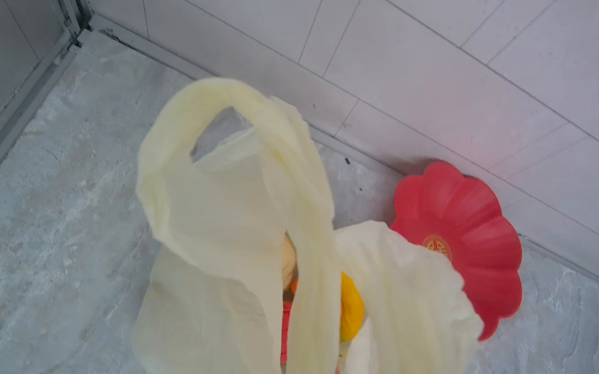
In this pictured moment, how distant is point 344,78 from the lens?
17.66 inches

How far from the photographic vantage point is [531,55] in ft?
1.187

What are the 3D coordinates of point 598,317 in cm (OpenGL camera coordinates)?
(56.8, -23.1, -53.4)

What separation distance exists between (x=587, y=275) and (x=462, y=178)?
34.6 cm

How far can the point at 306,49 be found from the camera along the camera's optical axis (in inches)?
17.05

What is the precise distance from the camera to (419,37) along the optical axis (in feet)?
1.250

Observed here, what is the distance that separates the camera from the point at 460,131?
45.9cm

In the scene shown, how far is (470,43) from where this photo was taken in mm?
370

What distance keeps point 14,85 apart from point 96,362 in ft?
0.975

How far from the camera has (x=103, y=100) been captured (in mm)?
407

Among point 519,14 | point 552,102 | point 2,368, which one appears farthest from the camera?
point 552,102

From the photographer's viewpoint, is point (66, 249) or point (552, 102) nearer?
point (66, 249)

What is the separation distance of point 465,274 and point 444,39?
32.2 cm

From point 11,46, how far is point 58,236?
19.3 centimetres

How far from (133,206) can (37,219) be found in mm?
90

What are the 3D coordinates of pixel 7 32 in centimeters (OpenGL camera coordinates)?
(-29.7, 14.5, -35.5)

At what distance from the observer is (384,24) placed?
1.254 ft

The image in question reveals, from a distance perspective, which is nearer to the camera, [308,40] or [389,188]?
[308,40]

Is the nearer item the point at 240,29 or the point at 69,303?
the point at 69,303

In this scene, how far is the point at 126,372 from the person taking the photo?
0.307 meters

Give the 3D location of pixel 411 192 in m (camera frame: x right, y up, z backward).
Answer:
(0.177, -0.011, -0.484)

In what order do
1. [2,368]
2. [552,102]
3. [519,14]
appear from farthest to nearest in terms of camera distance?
[552,102] > [519,14] > [2,368]

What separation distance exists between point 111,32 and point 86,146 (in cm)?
15.5
